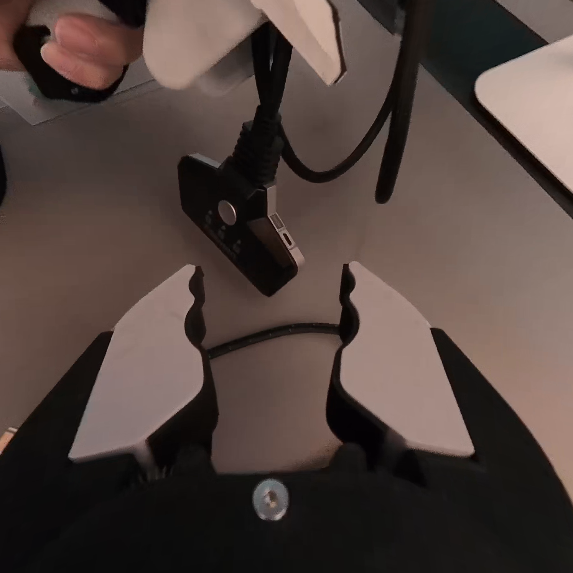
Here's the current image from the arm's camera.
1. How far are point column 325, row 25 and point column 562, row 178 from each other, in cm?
24.0cm
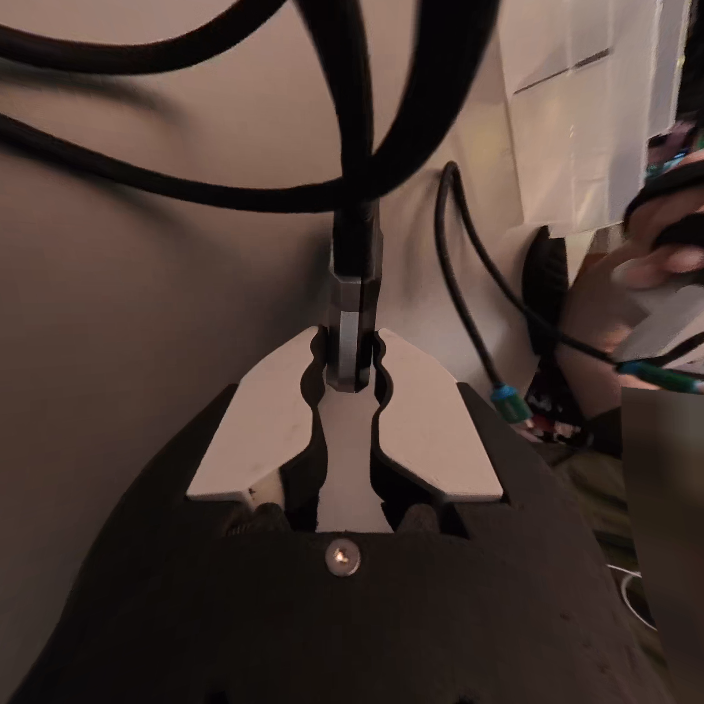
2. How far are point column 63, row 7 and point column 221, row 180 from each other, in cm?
5.8cm
